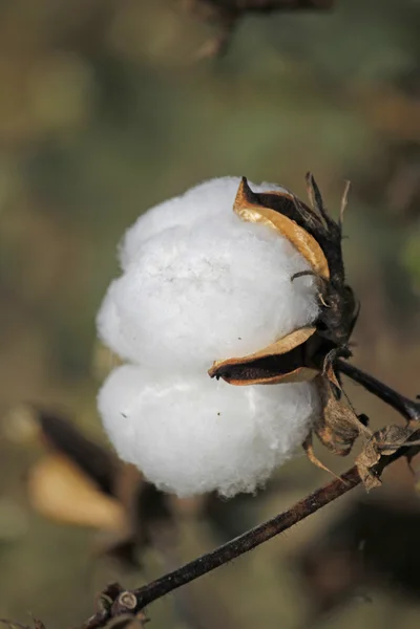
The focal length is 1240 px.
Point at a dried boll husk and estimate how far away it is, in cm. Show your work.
Pixel: (322, 331)
Edge pixels: (291, 193), (324, 468)
Size in pixels = √((324 − 291)² + (468 − 193)²) = 277 px
Physical size ≈ 6.8 cm
Depth = focal length × physical size ÷ size in pixels = 1240 × 6.8 ÷ 277 = 30.4 cm
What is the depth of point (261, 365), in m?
0.29
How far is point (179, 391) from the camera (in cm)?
30.6
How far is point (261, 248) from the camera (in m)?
0.30
